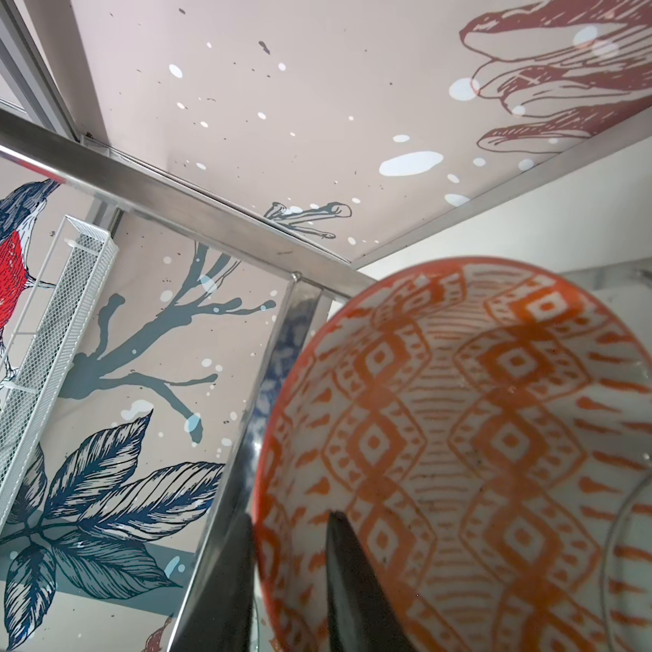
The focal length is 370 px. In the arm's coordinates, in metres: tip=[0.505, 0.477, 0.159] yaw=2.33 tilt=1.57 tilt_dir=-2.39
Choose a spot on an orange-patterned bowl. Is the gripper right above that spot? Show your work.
Orange-patterned bowl: at (474, 417)
Where the gripper would land: (509, 608)
Error right in the picture ≈ 0.030 m, ignoring height (the point only appears left of the landing spot because of the viewpoint)
Error up in the picture ≈ 0.042 m
Picture right, in the arm's axes = (cos(yaw), sin(yaw)) = (cos(2.33), sin(2.33)) = (-0.688, 0.725)
Picture up, in the arm's axes = (-sin(yaw), cos(yaw)) = (-0.725, -0.688)
Move = error right · picture right + error up · picture up = 0.030 · (-0.688, 0.725) + 0.042 · (-0.725, -0.688) = (-0.051, -0.007) m
Goal = tip + move = (0.505, 0.477) + (-0.051, -0.007) = (0.454, 0.470) m
Length of the move = √((-0.051)² + (-0.007)²) = 0.051 m
Lined up (within 0.02 m)? 0.051 ≥ 0.02, so no
